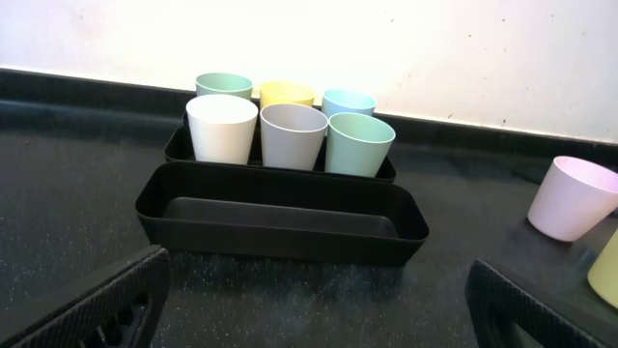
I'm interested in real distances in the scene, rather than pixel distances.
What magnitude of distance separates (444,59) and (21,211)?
22.45 inches

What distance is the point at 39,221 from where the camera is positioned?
0.952 ft

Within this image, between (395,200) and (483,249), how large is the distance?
0.387 feet

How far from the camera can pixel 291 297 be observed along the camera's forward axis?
26.5 centimetres

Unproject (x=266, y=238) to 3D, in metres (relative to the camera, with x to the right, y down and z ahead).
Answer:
(-0.033, 0.057, 0.278)

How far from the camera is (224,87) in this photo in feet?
1.503

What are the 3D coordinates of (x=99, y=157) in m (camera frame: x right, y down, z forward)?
(-0.258, -0.022, 0.393)

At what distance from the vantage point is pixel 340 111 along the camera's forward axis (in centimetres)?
43.5

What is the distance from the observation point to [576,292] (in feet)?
1.062

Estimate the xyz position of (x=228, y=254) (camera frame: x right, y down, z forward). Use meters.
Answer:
(-0.071, 0.075, 0.294)

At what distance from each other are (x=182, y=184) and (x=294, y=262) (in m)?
0.145

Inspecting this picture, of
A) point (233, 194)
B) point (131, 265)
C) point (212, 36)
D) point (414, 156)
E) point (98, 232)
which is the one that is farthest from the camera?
point (414, 156)

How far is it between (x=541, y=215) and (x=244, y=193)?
1.216 ft

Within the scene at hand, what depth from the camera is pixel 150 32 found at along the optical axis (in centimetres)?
45.9

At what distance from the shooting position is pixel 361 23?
45.2cm

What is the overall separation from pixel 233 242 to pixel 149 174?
6.73 inches

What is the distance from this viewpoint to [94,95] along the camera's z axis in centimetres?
48.8

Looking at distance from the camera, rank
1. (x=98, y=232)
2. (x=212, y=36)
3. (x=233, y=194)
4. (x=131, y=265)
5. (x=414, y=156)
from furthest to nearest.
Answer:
(x=414, y=156)
(x=212, y=36)
(x=233, y=194)
(x=98, y=232)
(x=131, y=265)

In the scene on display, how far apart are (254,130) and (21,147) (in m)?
0.292

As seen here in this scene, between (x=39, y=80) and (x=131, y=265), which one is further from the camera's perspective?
(x=39, y=80)

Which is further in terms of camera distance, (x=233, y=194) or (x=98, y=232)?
(x=233, y=194)

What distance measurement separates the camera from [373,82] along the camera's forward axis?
1.655 ft

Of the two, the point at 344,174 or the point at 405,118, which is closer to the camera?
the point at 344,174
